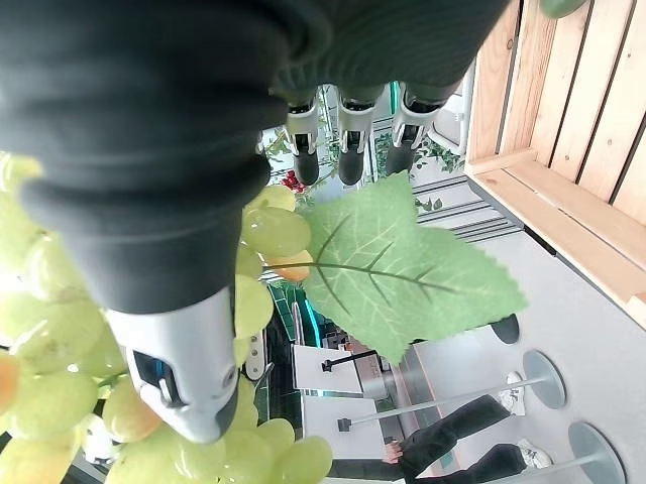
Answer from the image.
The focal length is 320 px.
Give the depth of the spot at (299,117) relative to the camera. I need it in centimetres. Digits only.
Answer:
15.4
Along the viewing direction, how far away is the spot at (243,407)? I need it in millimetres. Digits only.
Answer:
125
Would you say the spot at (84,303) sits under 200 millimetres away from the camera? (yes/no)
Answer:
Yes.
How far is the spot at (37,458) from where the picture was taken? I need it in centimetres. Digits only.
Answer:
9.4
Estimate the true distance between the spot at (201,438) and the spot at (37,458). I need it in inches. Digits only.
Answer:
2.2
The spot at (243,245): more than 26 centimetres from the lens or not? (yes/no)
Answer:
No.
